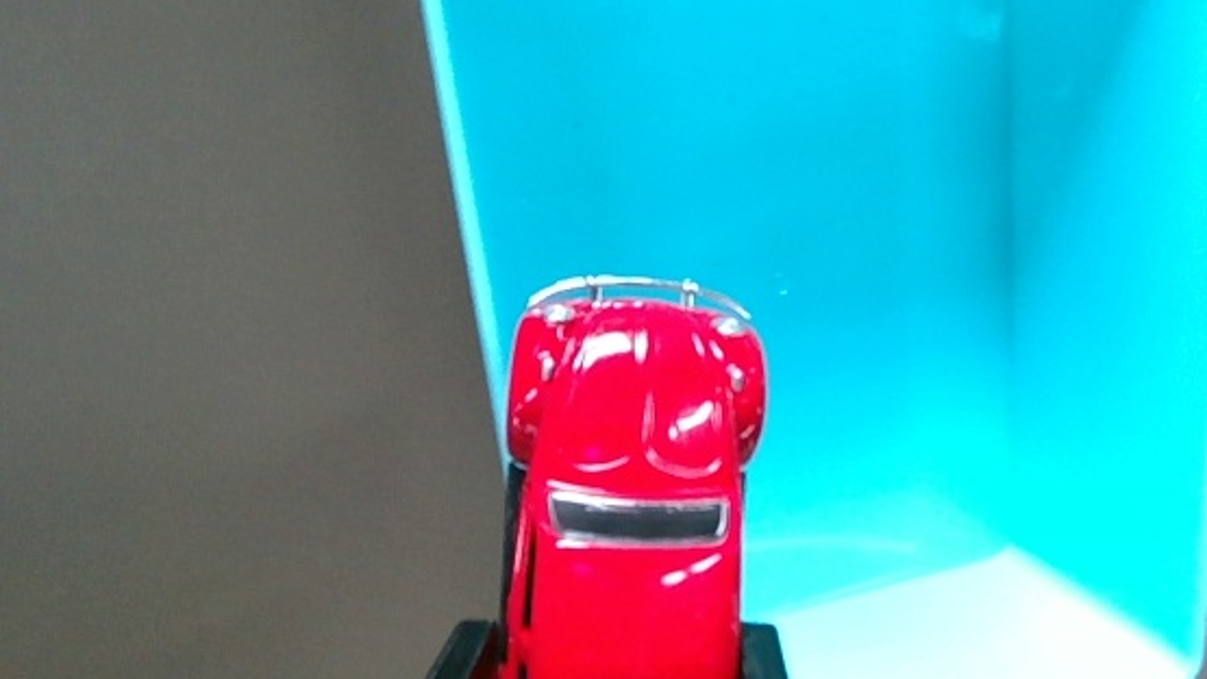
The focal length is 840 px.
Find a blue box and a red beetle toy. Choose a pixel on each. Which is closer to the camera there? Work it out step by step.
Blue box: at (1105, 273), depth ≈ 32.1 cm
Red beetle toy: at (629, 558), depth ≈ 13.1 cm
Comparison: 13.1 < 32.1
Closer: red beetle toy
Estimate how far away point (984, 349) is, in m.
0.371
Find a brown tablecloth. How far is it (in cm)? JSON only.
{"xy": [194, 273], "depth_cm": 26.2}
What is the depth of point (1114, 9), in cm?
29.5
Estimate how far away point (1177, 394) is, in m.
0.298
